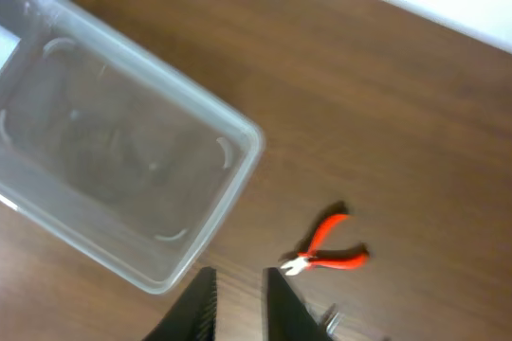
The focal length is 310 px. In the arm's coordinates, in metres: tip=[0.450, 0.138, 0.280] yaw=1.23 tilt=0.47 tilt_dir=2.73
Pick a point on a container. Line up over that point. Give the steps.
Container: pixel (81, 131)
Going straight down, the gripper lands at: (228, 206)
Offset right in the image ≈ -0.187 m
Offset up in the image ≈ 0.093 m
Image right, in the arm's axes = (cos(yaw), sin(yaw)) = (cos(1.23), sin(1.23)) = (0.334, 0.942)
Image up, in the arm's axes = (-sin(yaw), cos(yaw)) = (-0.942, 0.334)
Move = offset right × image right + offset up × image up = -0.187 × (0.334, 0.942) + 0.093 × (-0.942, 0.334) = (-0.150, -0.145) m
New position = tip + move = (0.450, 0.138) + (-0.150, -0.145) = (0.300, -0.007) m
Length of the move = √((-0.150)² + (-0.145)²) = 0.209 m
Lined up to begin with (within 0.02 m)? 0.209 ≥ 0.02, so no
